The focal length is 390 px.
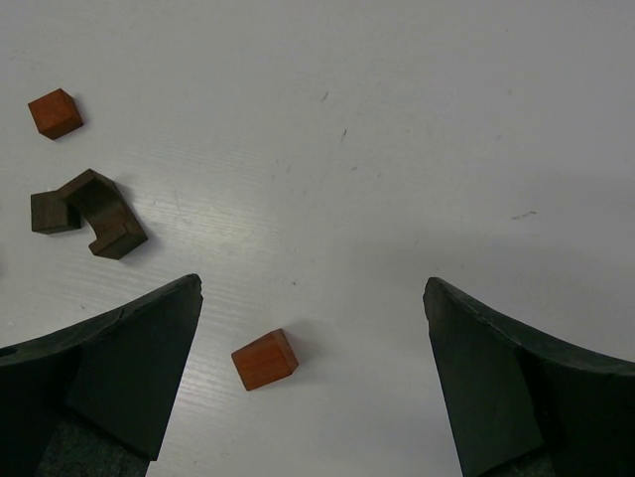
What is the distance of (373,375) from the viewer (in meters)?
0.278

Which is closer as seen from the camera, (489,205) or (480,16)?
(489,205)

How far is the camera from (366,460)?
0.269 m

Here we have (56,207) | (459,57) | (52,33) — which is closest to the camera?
(56,207)

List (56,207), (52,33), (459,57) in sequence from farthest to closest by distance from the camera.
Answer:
(52,33)
(459,57)
(56,207)

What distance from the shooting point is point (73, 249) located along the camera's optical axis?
0.991 ft

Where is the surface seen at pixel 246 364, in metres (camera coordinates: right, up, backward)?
(-0.055, -0.088, -0.270)

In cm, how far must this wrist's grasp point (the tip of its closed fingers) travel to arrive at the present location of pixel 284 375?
12.2

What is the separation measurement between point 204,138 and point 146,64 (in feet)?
0.286

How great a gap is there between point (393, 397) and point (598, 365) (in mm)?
227

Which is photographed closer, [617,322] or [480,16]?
[617,322]

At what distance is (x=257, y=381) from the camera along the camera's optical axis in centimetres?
26.6

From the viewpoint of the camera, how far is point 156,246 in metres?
0.300

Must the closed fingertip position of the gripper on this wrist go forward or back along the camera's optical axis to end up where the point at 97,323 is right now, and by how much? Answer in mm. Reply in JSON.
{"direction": "back", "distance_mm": 54}

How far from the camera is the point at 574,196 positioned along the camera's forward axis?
29.2 centimetres

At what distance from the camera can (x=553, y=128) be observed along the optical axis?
11.86 inches

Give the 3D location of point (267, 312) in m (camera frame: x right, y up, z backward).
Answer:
(-0.043, -0.056, -0.288)

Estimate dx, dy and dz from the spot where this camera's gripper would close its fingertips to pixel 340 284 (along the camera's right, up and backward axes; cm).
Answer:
(1.7, -1.7, -14.0)

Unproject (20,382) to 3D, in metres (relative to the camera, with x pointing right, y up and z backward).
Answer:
(-0.050, -0.024, -0.063)

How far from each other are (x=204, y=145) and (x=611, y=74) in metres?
0.329

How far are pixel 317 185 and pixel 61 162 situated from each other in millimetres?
211

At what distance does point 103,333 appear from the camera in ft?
0.291

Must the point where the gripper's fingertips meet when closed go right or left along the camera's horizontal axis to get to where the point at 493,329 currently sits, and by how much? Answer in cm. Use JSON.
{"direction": "right", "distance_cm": 4.5}

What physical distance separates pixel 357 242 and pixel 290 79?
146 mm

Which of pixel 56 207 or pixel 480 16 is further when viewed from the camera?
pixel 480 16

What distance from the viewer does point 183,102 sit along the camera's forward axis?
0.319 m

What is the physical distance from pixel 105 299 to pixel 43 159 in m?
0.130
